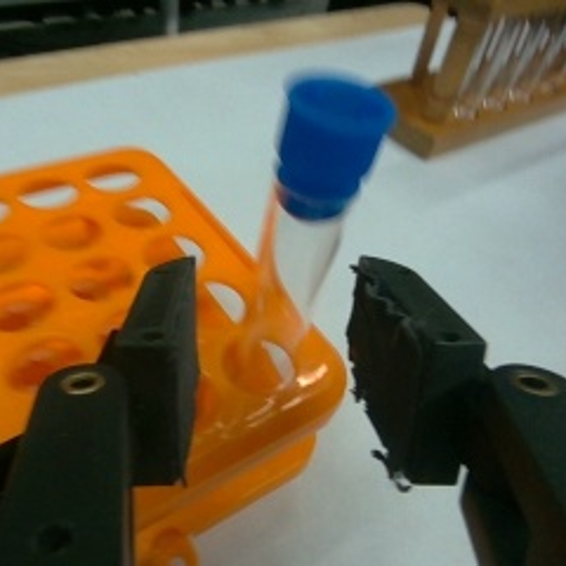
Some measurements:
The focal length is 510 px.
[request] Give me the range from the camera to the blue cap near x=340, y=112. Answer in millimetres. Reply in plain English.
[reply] In camera coordinates, the blue cap near x=340, y=112 has a depth of 76 mm.
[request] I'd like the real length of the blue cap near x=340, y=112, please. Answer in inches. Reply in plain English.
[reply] The true length of the blue cap near x=340, y=112, not its pixel size, is 0.9 in.
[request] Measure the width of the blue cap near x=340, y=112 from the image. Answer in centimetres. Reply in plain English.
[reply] The blue cap near x=340, y=112 is approximately 1.5 cm in width.
